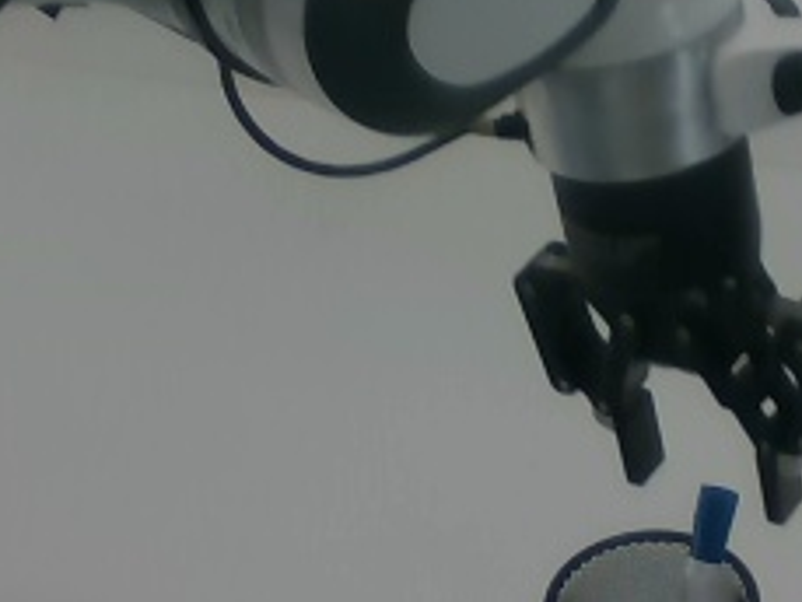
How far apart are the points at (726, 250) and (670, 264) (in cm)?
2.2
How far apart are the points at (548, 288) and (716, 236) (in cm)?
10.1
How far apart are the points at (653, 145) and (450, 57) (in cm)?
11.0
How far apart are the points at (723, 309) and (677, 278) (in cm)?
3.2
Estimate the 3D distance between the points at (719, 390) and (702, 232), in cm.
7.6
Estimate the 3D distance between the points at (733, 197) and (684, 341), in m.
0.065
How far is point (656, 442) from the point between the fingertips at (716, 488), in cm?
3.3
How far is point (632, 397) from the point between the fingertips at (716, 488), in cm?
5.1
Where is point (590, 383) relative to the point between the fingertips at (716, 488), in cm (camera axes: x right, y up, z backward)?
-5.2, 4.3, 0.1
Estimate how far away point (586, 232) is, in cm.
77.9
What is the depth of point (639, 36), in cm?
71.7
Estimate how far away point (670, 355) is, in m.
0.826
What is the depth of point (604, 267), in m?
0.781
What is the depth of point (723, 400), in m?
0.814
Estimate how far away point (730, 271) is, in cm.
78.0
